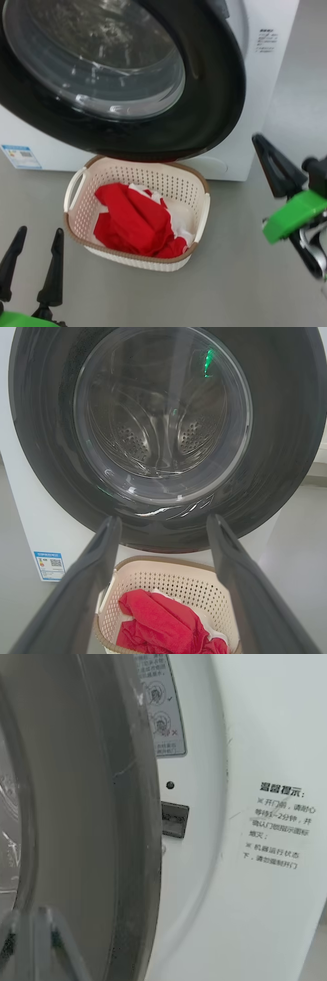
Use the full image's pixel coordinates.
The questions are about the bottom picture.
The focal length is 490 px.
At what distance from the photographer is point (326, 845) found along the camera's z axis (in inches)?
11.38

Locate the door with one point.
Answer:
(68, 735)

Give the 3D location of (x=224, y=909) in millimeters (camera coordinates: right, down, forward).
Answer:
(35, 55, 317)

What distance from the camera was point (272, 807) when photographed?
0.289 meters

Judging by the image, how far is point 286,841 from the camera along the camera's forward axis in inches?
11.56

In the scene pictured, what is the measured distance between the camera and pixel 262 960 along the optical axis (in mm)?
321

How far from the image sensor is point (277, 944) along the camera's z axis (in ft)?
1.034

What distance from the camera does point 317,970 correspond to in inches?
38.21

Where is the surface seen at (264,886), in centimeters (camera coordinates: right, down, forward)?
(5.5, 3.9, 30.6)

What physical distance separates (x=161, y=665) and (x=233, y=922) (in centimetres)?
15.9

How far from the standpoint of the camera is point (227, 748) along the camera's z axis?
285 mm

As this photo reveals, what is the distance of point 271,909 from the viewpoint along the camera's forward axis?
30.9 centimetres
